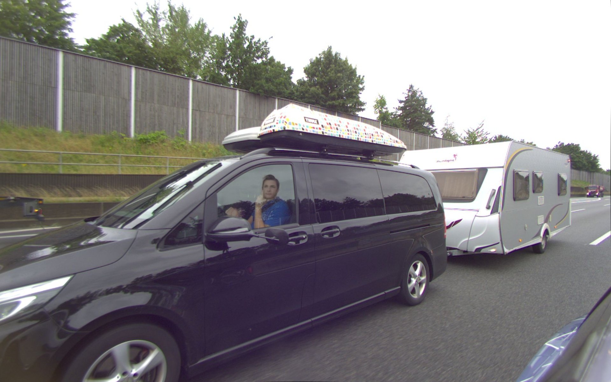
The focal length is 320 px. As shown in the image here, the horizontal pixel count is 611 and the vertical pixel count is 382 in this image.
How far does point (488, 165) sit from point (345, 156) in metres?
4.15

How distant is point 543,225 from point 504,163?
2413mm

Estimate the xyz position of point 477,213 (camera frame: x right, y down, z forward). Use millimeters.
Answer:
(3381, 483, 6052)

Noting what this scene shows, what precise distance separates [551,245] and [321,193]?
8259mm

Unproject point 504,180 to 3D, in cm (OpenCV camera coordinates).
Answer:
(377, -12, 587)

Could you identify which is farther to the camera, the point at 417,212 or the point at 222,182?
the point at 417,212

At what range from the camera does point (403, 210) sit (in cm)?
399

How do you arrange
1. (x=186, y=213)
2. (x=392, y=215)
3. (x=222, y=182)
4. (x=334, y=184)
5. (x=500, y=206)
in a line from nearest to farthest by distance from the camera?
(x=186, y=213), (x=334, y=184), (x=392, y=215), (x=222, y=182), (x=500, y=206)

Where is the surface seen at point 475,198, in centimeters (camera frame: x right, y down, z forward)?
(340, 22, 617)

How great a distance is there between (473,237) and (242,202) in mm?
5135

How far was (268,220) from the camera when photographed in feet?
13.5

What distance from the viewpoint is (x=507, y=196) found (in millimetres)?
5754

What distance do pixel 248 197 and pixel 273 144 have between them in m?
1.41

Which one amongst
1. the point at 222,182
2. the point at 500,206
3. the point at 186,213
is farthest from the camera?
the point at 500,206

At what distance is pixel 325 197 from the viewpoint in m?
3.43

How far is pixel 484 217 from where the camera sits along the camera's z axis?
5942 millimetres

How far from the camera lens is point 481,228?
19.6 feet

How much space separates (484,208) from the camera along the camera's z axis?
6024 millimetres

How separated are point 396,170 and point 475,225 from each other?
3.01 m

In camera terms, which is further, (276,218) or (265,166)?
(276,218)

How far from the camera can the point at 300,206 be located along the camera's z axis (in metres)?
2.91

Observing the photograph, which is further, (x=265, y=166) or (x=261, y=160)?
(x=261, y=160)

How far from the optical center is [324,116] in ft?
11.3
